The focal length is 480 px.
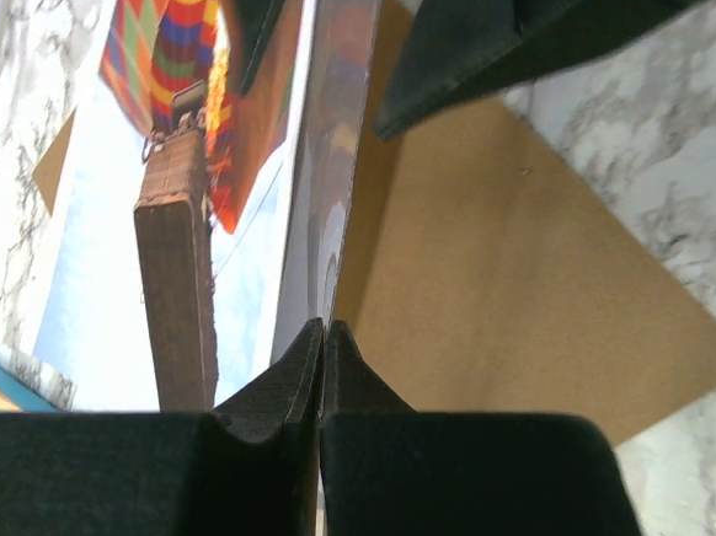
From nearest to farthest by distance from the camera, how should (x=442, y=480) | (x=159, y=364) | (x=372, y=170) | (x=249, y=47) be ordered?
(x=442, y=480), (x=249, y=47), (x=372, y=170), (x=159, y=364)

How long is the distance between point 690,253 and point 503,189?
0.079 metres

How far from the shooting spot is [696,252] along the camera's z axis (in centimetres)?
19.2

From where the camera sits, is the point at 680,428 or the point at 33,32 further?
the point at 33,32

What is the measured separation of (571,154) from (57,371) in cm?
40.7

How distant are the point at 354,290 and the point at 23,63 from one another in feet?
1.360

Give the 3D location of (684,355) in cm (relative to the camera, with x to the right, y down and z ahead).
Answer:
(12.9, 3.5, 19.0)

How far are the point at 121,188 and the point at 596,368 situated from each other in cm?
33.4

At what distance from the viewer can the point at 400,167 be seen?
0.251 m

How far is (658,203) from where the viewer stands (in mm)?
199

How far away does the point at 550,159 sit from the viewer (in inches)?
8.54

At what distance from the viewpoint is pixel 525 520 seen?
3.0 centimetres

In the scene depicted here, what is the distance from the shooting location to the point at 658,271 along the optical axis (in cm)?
19.6

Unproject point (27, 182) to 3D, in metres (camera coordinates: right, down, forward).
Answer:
(-0.299, -0.078, 0.428)

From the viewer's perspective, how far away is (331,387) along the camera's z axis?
92 millimetres

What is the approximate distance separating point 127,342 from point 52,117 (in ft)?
0.732

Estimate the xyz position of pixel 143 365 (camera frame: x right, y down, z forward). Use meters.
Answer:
(-0.151, 0.069, 0.334)

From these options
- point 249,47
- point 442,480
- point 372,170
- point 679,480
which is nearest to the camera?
point 442,480

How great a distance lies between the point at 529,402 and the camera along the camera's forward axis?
0.215m

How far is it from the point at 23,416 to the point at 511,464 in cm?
3.5

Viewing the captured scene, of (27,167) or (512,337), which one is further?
(27,167)

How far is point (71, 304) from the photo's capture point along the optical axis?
1.248 feet
